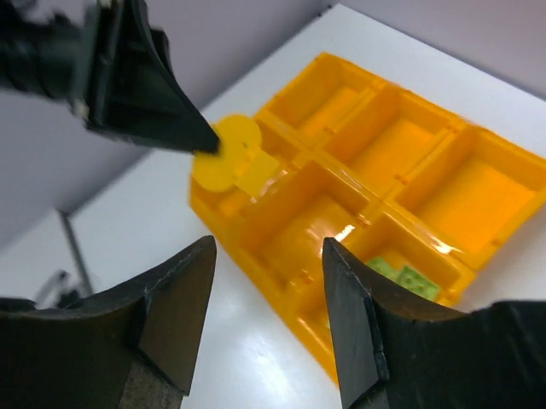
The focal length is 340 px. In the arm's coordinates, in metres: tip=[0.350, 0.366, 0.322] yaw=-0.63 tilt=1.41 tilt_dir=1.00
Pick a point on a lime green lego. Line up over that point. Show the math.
Lime green lego: pixel (414, 281)
Spot straight below the gripper: (358, 340)
Gap right in the picture ≈ 0.073 m
Gap up in the picture ≈ 0.057 m
Picture right, in the arm's axes = (cos(yaw), sin(yaw)) = (cos(-0.63), sin(-0.63)) = (0.808, -0.589)
Picture up, in the arm's axes = (-sin(yaw), cos(yaw)) = (0.589, 0.808)
Move = gap right × picture right + gap up × picture up = 0.073 × (0.808, -0.589) + 0.057 × (0.589, 0.808) = (0.093, 0.003) m
Target = tip + move = (0.350, 0.366) + (0.093, 0.003) = (0.443, 0.369) m
Distance to move = √(0.093² + 0.003²) = 0.093 m
Lined up already (within 0.02 m)? 0.093 ≥ 0.02, so no
